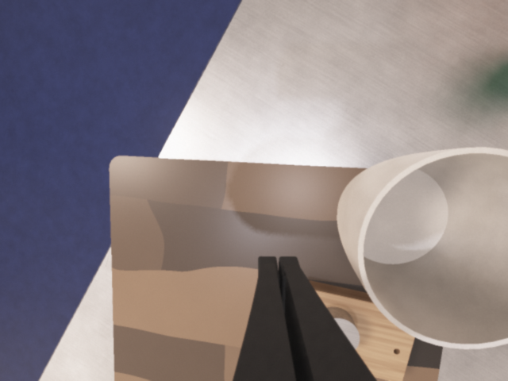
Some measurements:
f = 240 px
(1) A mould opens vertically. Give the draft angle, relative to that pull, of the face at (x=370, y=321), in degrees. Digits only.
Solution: 90
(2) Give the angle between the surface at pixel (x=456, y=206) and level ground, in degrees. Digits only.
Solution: 80
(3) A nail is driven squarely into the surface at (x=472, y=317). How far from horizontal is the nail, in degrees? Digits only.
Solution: 1
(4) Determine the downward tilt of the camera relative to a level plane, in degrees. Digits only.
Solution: 80
